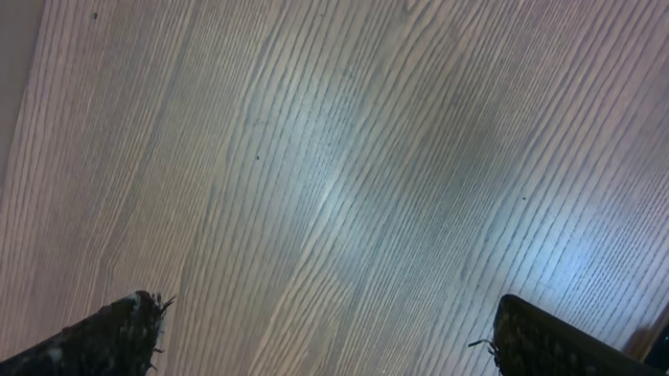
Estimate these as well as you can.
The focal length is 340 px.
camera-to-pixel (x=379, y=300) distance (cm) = 37.3
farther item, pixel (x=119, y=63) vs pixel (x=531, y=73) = pixel (x=119, y=63)
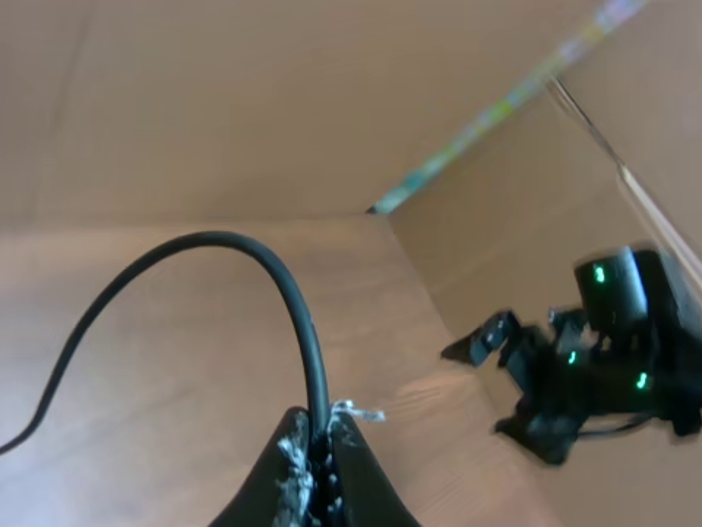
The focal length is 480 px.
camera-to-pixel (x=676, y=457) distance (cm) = 80.6
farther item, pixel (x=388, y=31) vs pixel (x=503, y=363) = pixel (x=388, y=31)
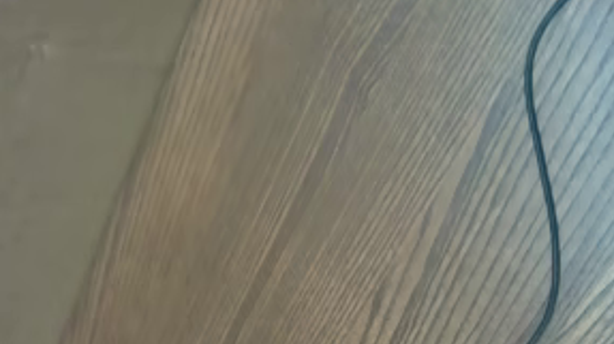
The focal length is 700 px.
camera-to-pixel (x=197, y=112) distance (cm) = 58.9
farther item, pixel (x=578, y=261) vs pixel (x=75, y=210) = pixel (x=75, y=210)
